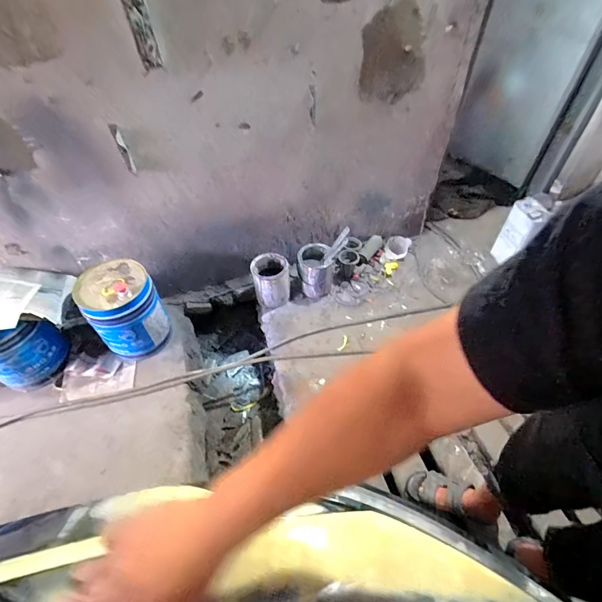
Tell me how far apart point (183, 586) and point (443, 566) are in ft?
0.944

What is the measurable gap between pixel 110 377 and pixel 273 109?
1.248 metres

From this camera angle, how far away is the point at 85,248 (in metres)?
1.422

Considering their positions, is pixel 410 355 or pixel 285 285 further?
pixel 285 285

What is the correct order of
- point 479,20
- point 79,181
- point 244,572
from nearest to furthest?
point 244,572, point 79,181, point 479,20

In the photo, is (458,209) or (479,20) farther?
(458,209)

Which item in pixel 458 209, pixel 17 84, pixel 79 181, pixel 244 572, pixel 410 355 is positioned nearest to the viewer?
pixel 410 355

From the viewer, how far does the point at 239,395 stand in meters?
1.620

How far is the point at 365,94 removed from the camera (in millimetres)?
1309

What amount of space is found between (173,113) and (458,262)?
152.5 cm

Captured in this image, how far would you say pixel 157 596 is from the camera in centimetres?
26.2

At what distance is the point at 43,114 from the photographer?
1.032 metres

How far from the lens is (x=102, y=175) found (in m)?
1.227

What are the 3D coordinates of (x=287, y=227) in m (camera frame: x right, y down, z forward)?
(-0.065, -0.354, 1.666)

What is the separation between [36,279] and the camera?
53.61 inches

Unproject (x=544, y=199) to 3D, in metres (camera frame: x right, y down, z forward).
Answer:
(1.511, -0.629, 2.156)

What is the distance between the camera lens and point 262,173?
4.696ft

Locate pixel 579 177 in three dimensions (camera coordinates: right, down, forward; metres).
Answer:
(1.673, -0.743, 2.088)

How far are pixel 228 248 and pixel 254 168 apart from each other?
0.402m

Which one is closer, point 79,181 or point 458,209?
point 79,181

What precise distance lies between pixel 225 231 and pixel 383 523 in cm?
136.4

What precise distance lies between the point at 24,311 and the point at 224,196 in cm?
83.1

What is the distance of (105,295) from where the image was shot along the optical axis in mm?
1265
